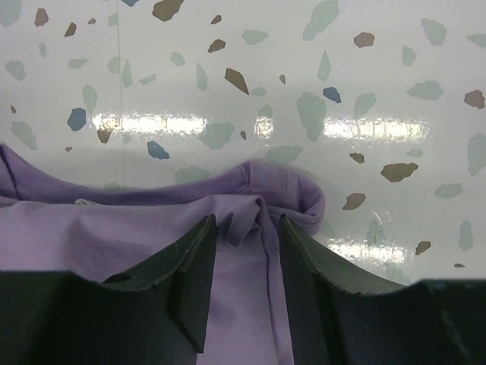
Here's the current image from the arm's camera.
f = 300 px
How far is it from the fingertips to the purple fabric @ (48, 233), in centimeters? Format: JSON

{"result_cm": 9.3}

